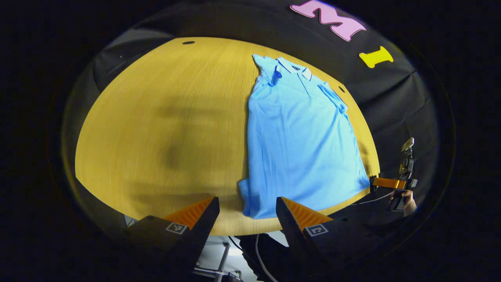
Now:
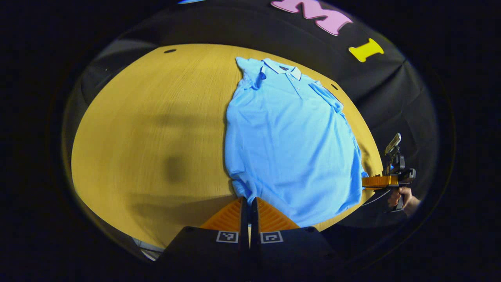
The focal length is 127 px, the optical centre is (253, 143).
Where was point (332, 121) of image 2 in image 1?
[336, 120]
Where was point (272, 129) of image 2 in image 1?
[284, 121]
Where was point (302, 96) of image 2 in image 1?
[311, 95]
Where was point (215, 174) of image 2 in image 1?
[237, 154]
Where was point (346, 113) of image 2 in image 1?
[350, 114]
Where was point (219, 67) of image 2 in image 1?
[238, 62]
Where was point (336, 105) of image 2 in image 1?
[341, 106]
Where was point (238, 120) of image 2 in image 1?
[257, 111]
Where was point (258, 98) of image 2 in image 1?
[274, 94]
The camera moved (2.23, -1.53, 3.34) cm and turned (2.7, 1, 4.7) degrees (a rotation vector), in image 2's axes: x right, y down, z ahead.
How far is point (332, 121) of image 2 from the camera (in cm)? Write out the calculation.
Same point in image 1: (336, 120)
Lens distortion: too large to triangulate
Depth by eye ≈ 30.4 cm
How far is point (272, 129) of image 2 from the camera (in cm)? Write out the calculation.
Same point in image 1: (284, 121)
Lens distortion: small
Corrected for the turn = (284, 121) rotated by (-2.7, -1, -4.7) degrees = (280, 125)
Parallax in x = 280 − 272 = 8 px, too small to triangulate
Depth by eye ≈ 21.4 cm
